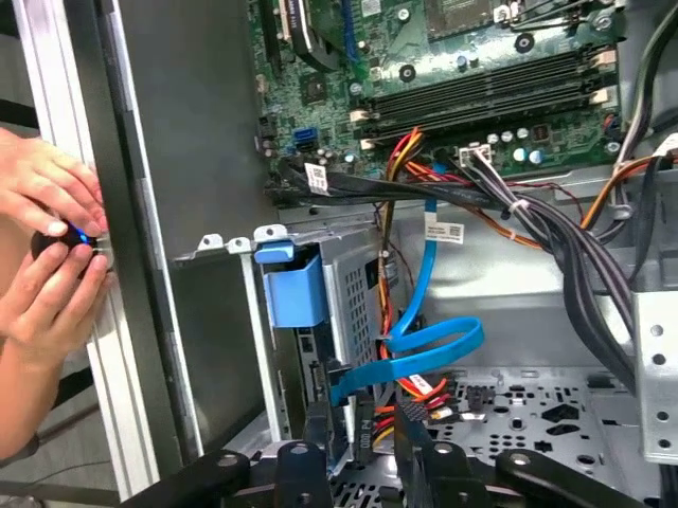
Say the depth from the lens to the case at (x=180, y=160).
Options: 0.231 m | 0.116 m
0.231 m
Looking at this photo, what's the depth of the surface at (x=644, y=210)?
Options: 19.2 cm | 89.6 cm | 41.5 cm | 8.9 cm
19.2 cm
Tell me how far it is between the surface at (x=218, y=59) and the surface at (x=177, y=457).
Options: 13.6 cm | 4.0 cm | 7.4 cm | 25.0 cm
25.0 cm
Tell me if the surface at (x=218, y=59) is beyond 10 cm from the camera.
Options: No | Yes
Yes
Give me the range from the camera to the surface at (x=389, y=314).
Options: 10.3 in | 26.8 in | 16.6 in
10.3 in
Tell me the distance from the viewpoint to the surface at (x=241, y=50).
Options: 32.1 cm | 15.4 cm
32.1 cm
